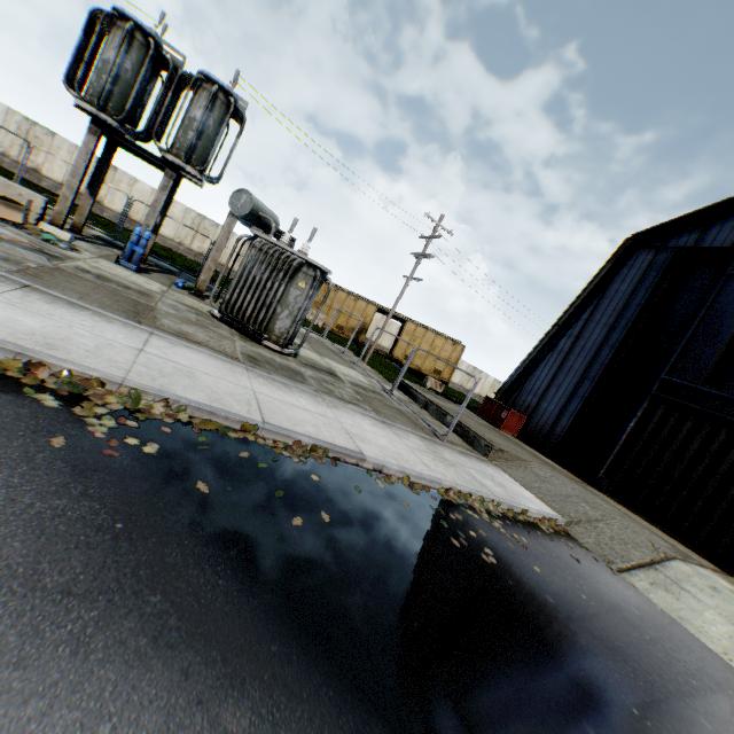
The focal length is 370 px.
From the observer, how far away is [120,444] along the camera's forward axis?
3.73m

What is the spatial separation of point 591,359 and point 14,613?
19.4 meters

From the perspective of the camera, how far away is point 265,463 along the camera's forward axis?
4812 mm

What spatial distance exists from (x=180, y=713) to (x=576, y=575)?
7.03m

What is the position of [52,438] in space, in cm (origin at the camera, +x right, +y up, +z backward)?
(-284, -65, -331)

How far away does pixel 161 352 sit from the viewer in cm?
619

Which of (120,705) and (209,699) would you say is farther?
(209,699)

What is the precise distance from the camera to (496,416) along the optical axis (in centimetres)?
1805

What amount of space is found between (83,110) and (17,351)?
1126 cm

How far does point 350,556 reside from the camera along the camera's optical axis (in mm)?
3873

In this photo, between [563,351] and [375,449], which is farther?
[563,351]

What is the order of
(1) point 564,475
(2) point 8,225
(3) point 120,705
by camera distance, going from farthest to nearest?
1. (1) point 564,475
2. (2) point 8,225
3. (3) point 120,705

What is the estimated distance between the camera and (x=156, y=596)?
243 centimetres

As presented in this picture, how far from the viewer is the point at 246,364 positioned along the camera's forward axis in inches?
323

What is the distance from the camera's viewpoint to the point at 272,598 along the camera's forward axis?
9.46ft

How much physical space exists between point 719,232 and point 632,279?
3.19 metres

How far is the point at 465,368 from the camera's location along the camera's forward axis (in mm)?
44375

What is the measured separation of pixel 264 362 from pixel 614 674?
322 inches

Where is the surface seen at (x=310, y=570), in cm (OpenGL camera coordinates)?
(-52, -188, -338)

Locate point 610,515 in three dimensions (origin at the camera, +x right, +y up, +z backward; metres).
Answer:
(6.93, -4.22, -10.43)

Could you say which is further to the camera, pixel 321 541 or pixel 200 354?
pixel 200 354

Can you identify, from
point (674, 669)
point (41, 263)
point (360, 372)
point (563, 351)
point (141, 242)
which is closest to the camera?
point (674, 669)

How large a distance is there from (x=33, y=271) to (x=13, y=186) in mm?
6329
